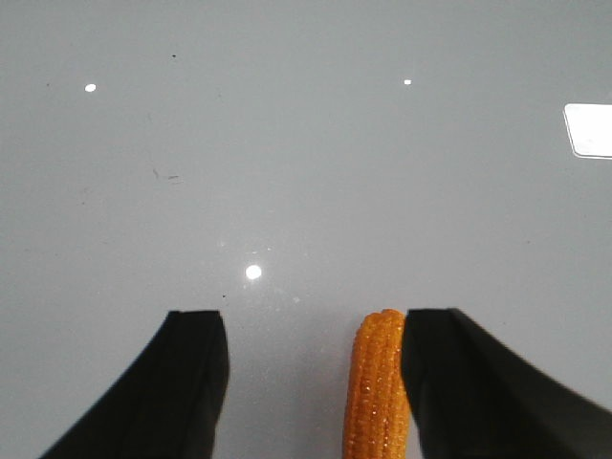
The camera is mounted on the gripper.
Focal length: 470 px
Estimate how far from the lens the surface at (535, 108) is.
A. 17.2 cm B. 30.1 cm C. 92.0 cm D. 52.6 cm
D
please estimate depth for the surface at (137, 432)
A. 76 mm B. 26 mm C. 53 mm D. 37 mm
A
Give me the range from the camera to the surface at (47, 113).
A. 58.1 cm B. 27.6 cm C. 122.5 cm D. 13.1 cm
A
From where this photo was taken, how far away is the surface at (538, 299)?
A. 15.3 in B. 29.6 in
A
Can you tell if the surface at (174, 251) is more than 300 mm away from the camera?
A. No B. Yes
B
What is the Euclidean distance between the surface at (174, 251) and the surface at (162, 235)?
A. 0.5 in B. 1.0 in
B
